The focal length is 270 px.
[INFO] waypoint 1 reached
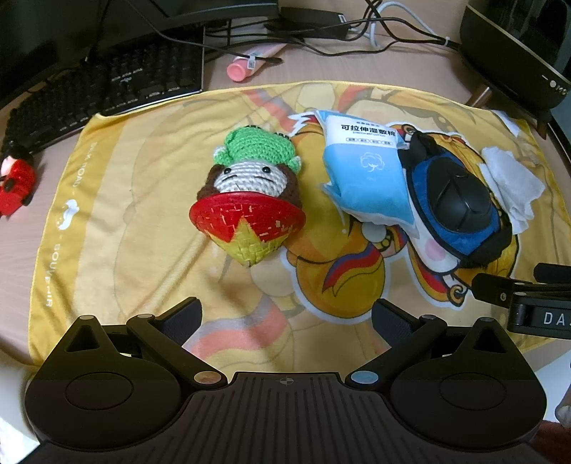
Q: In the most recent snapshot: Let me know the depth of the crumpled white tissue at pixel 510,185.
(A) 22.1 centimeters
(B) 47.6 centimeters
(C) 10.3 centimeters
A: (A) 22.1 centimeters
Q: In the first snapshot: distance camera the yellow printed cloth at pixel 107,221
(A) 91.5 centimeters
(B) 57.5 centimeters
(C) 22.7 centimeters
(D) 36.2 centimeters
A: (C) 22.7 centimeters
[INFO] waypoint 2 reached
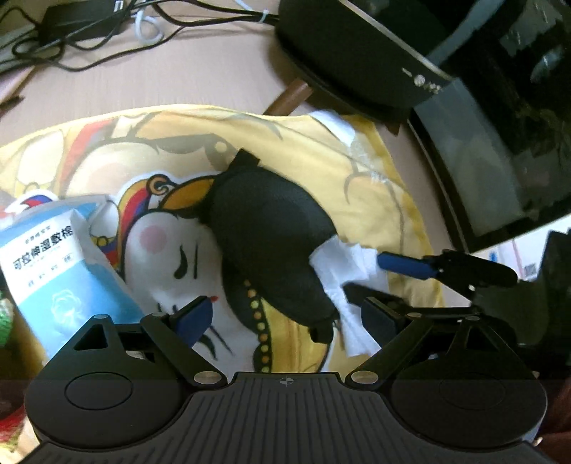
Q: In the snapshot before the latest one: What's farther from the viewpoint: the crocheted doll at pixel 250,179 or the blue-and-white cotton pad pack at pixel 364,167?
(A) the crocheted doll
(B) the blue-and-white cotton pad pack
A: (B) the blue-and-white cotton pad pack
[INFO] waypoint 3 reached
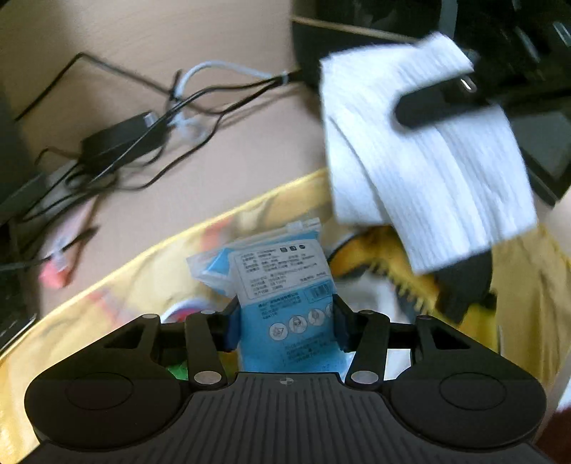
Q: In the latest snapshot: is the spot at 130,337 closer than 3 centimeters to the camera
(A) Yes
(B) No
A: (B) No
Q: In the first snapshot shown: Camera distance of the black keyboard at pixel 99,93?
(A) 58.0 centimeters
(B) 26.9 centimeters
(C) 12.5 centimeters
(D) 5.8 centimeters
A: (B) 26.9 centimeters
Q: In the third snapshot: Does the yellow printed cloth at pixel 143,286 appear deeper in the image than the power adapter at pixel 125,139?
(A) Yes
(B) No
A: (B) No
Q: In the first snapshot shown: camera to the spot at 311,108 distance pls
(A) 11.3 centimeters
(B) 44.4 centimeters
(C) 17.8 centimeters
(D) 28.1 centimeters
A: (D) 28.1 centimeters
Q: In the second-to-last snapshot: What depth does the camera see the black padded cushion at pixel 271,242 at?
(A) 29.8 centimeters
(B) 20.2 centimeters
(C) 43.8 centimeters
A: (B) 20.2 centimeters
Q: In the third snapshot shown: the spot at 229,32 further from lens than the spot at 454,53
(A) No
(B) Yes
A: (B) Yes
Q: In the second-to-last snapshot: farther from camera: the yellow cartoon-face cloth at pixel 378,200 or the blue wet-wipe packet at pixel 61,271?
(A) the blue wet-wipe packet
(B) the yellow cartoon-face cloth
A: (B) the yellow cartoon-face cloth
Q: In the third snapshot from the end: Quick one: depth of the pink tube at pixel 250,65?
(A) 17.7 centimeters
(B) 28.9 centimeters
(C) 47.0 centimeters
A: (B) 28.9 centimeters
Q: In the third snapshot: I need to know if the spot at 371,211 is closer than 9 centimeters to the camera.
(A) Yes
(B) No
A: (B) No
